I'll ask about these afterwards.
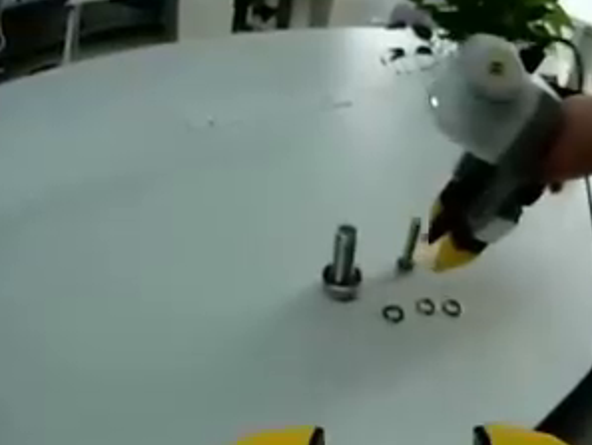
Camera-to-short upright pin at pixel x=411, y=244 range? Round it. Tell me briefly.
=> Roughly 0.39 metres from the viewpoint.
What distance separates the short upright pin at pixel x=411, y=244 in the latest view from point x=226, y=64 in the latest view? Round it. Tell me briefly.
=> About 0.73 metres, straight-line.
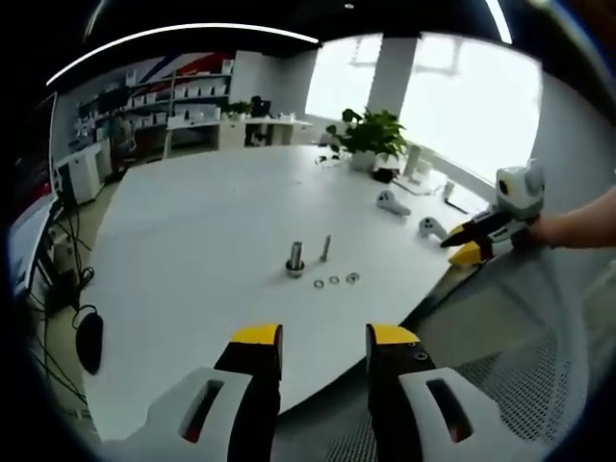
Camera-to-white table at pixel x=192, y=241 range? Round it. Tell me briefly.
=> Roughly 0.40 metres from the viewpoint.
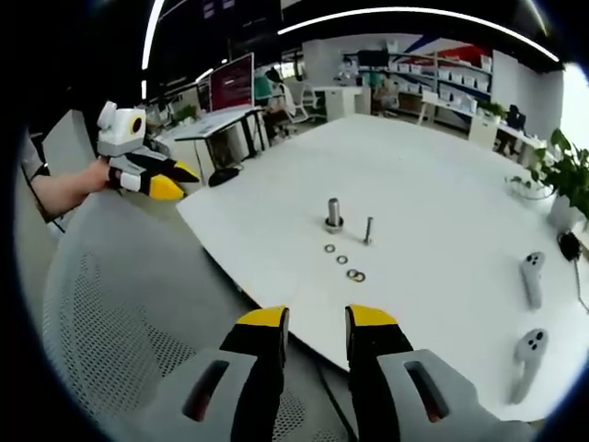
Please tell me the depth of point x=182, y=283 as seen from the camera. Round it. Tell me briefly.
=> 0.31 metres, roughly.
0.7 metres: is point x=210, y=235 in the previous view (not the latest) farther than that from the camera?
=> No.
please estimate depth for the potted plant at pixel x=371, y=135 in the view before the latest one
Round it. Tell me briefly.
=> Roughly 0.93 metres.
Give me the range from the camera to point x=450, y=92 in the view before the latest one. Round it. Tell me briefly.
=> Roughly 1.68 metres from the viewpoint.
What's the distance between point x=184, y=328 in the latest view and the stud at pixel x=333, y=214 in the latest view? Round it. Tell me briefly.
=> About 0.33 metres apart.
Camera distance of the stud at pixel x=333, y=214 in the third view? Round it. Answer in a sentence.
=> That's 0.35 metres.
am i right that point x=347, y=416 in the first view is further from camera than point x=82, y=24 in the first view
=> No.
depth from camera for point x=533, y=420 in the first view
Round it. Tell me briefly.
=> Around 0.27 metres.
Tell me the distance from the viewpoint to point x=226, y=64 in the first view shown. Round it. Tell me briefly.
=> 0.94 metres.
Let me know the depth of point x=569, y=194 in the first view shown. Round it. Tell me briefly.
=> Roughly 0.54 metres.
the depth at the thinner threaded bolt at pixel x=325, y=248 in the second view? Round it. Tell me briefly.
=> Looks like 0.41 metres.
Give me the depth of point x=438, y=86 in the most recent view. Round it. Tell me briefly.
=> Looks like 3.47 metres.
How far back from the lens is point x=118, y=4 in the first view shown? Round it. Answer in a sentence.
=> It's about 4.74 metres away.
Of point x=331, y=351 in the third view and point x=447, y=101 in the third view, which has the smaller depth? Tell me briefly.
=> Looks like point x=331, y=351 in the third view.
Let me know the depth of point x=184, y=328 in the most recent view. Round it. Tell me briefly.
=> 0.24 metres from the camera.
